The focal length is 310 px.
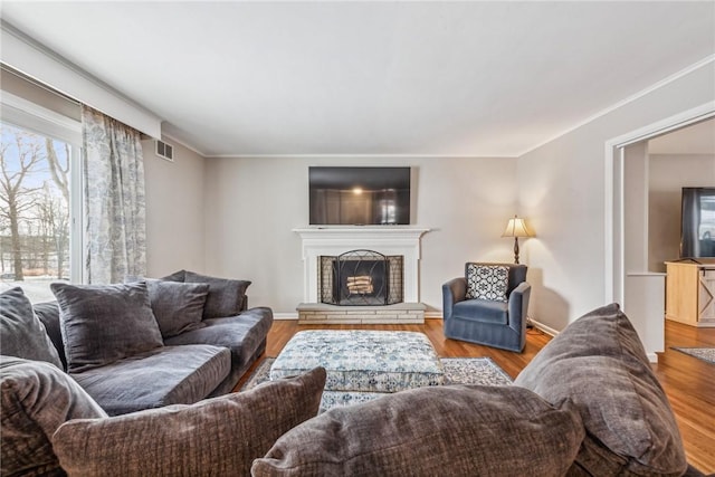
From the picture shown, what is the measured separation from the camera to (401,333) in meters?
2.54

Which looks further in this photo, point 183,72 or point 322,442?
point 183,72

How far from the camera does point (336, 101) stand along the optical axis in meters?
2.58

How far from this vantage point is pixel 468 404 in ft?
1.69

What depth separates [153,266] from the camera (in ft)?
10.6

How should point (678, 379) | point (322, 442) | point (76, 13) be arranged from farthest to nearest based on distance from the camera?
point (678, 379), point (76, 13), point (322, 442)

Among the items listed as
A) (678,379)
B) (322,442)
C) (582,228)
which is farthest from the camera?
(582,228)

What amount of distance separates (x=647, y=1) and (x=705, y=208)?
4.32m

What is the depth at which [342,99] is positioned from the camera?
8.40 feet

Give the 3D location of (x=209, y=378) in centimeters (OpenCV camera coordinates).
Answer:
(-86, 81, 178)

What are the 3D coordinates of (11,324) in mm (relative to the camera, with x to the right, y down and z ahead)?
(-1525, 379, 1354)

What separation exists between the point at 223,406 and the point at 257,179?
4.15 metres

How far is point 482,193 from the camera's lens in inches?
174

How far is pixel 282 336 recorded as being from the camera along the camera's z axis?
3643 millimetres

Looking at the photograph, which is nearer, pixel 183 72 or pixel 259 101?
pixel 183 72

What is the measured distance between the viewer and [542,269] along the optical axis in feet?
12.8

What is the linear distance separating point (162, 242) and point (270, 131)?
1.71 meters

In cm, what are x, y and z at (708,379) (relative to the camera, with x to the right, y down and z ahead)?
(288, 115, 251)

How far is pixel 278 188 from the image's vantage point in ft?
14.4

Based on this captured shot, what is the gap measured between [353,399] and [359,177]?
3042 mm

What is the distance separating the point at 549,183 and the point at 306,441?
419 cm

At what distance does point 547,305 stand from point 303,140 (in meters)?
3.60

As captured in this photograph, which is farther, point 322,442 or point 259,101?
point 259,101
